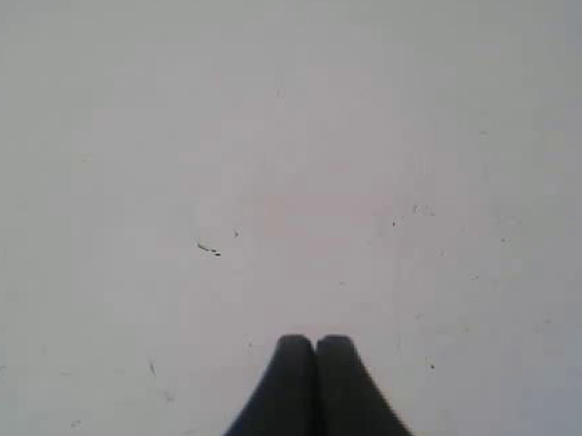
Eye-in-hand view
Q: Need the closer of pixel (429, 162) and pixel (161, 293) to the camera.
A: Pixel (161, 293).
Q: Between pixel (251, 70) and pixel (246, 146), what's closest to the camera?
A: Pixel (246, 146).
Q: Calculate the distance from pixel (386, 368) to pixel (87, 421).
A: Approx. 11.3 cm.
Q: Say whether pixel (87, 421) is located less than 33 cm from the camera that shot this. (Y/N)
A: Y.
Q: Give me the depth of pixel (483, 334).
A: Approx. 26.9 cm.
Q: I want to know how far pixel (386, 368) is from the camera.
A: Approx. 25.9 cm.
